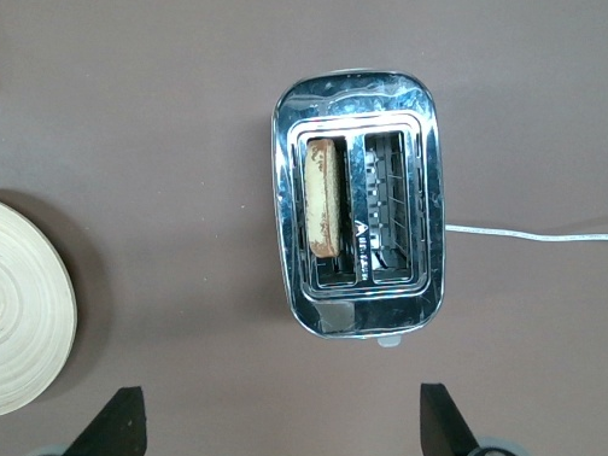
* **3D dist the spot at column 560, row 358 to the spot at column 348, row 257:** 0.378 m
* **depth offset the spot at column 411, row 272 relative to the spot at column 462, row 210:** -0.161 m
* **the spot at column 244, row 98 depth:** 0.592 m
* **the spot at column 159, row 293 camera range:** 0.634 m
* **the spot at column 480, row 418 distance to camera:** 0.642 m
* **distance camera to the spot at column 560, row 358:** 0.625 m
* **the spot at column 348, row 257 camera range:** 0.460 m
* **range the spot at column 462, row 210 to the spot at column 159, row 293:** 0.417 m
